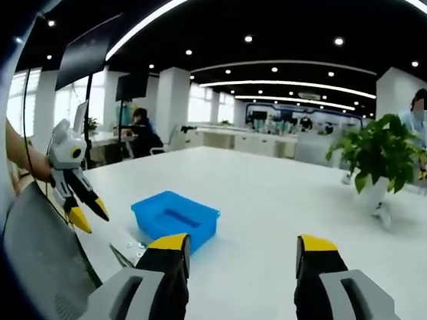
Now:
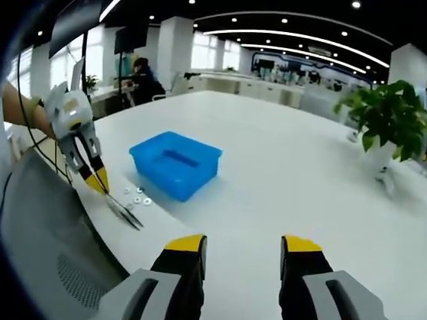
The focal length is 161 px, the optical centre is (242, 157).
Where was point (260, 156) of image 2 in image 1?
[257, 213]
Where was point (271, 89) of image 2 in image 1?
[265, 141]
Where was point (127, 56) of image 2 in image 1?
[127, 105]
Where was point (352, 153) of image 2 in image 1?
[346, 196]
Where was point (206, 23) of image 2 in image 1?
[202, 75]
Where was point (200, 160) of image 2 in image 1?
[200, 221]
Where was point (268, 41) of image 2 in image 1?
[260, 92]
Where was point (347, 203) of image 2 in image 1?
[344, 247]
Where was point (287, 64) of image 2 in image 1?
[279, 113]
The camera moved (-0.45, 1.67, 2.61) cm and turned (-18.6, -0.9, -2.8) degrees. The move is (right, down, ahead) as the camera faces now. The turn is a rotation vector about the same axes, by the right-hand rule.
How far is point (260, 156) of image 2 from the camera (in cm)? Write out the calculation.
Match in image 1: (257, 213)
Lens distortion: small
Corrected for the turn = (257, 213) rotated by (18.6, 0.9, 2.8) degrees = (257, 159)
Disparity in x = 257 − 260 = -3 px, too small to triangulate
Estimated depth ≈ 42.4 cm
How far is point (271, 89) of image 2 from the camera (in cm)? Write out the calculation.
Match in image 1: (265, 141)
Lens distortion: too large to triangulate
Estimated depth ≈ 253.4 cm
